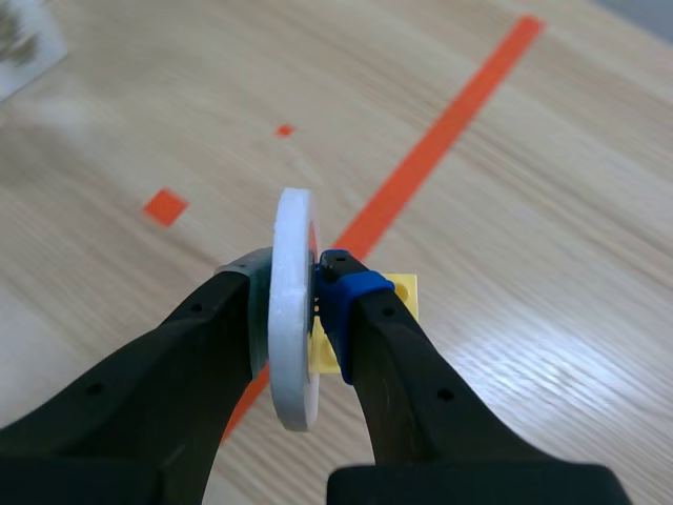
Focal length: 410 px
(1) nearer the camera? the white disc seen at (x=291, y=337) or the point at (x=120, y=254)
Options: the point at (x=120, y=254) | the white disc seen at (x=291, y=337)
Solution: the white disc seen at (x=291, y=337)
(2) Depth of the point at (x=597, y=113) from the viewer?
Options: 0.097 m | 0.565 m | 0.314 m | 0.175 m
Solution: 0.314 m
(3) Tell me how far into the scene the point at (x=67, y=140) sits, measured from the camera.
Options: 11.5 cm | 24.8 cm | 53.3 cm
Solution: 24.8 cm
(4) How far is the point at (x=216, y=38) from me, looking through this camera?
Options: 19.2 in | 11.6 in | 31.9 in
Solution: 11.6 in
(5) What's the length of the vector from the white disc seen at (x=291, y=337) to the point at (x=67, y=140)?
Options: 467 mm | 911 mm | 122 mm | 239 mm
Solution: 239 mm
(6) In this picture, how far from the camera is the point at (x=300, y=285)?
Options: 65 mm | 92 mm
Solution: 92 mm
